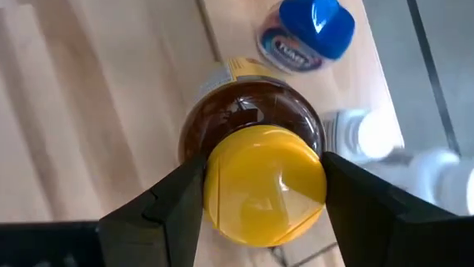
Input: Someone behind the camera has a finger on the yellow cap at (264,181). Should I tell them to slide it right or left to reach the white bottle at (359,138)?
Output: right
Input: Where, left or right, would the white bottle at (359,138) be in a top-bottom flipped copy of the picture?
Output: right
